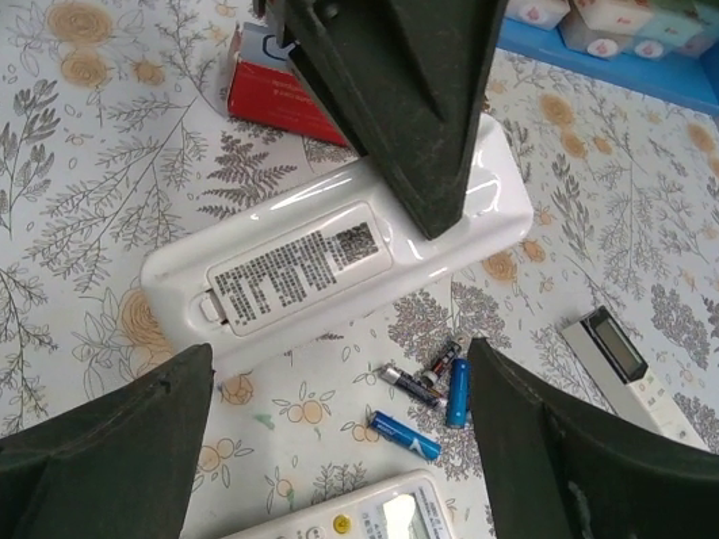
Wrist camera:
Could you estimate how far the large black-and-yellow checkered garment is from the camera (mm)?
can't see any large black-and-yellow checkered garment
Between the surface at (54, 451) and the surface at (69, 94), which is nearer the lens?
the surface at (54, 451)
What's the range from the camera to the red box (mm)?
roughly 341 millimeters
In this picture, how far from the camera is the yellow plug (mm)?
not in frame
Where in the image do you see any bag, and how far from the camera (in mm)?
bag not visible
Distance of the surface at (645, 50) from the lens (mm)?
roughly 578 millimeters
